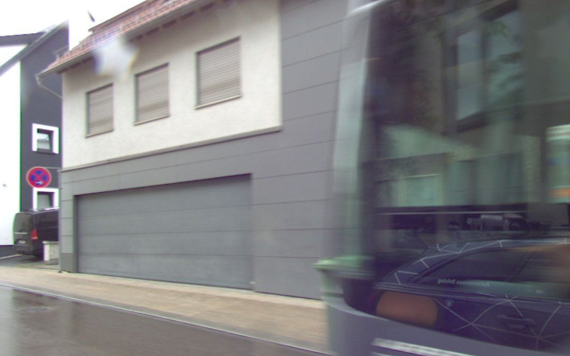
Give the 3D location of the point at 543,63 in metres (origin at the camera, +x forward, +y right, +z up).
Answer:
(1.70, 0.92, 0.39)

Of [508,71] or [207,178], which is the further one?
[207,178]

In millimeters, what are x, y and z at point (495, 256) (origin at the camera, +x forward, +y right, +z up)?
(5861, 2650, -959)

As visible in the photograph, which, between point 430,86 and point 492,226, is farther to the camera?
point 492,226

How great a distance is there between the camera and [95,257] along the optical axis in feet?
43.8

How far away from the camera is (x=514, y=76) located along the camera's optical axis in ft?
5.98

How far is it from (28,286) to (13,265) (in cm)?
744

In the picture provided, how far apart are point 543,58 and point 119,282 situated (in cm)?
1181

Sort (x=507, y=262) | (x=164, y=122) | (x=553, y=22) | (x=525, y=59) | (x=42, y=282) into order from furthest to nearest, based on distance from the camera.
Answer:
(x=42, y=282) > (x=164, y=122) > (x=507, y=262) > (x=525, y=59) > (x=553, y=22)

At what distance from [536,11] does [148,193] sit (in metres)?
11.1

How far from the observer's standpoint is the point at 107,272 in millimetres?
12919

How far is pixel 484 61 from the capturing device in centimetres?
185

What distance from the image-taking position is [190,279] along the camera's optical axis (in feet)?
35.4

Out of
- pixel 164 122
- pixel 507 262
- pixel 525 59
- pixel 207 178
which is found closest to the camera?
pixel 525 59

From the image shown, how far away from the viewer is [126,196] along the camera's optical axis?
12.6 meters

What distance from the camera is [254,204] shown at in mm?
9456

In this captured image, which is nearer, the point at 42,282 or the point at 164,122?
the point at 164,122

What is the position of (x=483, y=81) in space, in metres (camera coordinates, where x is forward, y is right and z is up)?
(1.86, 0.77, 0.36)

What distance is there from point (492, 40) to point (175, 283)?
10.2 m

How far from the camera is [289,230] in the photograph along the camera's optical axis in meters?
8.89

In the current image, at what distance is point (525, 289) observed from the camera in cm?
616

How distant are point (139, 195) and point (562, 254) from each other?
37.0 ft

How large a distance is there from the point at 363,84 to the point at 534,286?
5.37m
